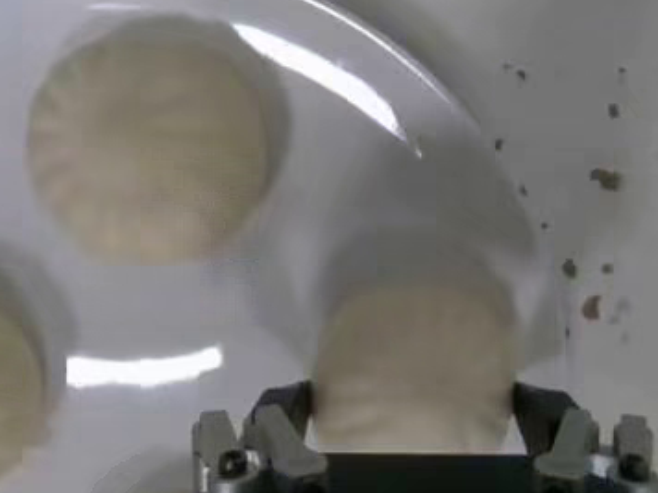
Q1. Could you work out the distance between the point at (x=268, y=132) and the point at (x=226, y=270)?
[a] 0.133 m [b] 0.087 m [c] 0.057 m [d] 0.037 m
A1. c

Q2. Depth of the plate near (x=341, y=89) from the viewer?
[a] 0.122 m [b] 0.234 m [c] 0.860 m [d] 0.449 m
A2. b

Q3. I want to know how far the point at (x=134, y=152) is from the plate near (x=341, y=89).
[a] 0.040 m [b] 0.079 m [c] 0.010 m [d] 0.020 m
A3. b

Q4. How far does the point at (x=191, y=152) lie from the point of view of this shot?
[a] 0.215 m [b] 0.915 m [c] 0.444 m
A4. a

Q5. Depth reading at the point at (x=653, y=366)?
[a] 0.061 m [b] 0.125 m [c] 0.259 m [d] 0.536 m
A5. c

